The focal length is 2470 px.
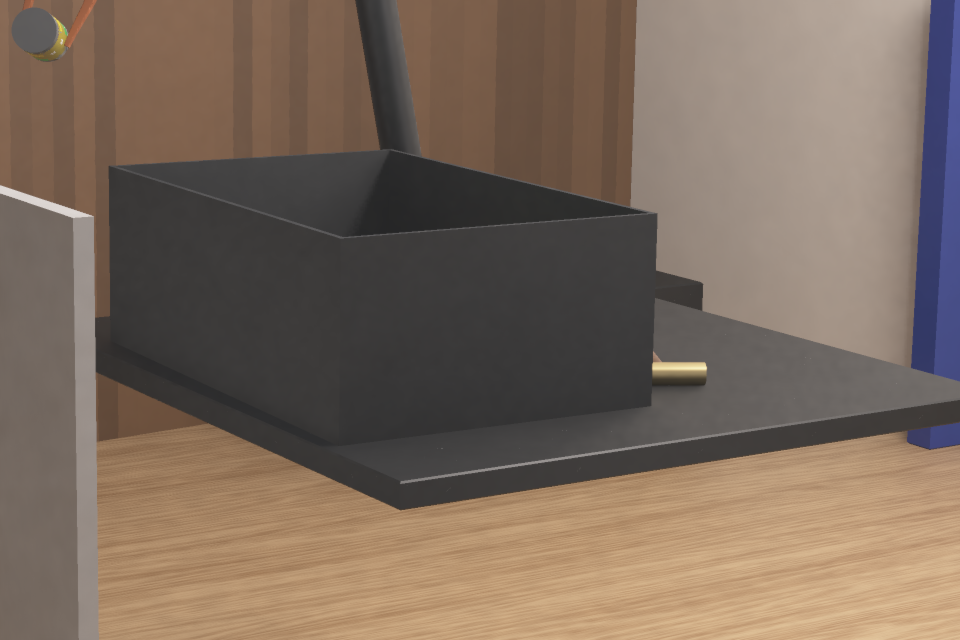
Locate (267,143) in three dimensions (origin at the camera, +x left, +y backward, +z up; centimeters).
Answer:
(50.2, -583.1, 41.7)

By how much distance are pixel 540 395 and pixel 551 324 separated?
79 millimetres

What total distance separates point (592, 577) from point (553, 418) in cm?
203.1

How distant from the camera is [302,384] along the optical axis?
8.662ft

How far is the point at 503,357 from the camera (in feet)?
8.76

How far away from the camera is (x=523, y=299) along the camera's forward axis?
2.67m

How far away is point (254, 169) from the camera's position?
3.14m

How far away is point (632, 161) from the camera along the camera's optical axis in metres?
6.59

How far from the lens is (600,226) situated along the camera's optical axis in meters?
2.71

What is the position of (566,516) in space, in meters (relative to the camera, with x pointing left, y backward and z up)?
(-0.180, -5.123, -0.408)

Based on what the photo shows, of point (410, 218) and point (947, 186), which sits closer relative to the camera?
point (410, 218)

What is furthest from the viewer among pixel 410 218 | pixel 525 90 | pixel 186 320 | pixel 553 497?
pixel 525 90

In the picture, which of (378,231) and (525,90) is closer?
(378,231)

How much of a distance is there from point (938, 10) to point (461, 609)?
194.8 cm

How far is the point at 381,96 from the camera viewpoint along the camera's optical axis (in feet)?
10.76

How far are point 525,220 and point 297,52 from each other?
2.96 meters

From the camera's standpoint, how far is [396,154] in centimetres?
322.1

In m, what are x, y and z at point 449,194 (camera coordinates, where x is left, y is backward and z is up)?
(0.038, -3.115, 0.158)

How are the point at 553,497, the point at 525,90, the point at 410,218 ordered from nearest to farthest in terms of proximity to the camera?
the point at 410,218 → the point at 553,497 → the point at 525,90

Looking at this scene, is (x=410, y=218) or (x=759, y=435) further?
(x=410, y=218)

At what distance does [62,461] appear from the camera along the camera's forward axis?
7.414 feet

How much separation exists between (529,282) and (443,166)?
19.17 inches

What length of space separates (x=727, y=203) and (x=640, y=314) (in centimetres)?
361.9
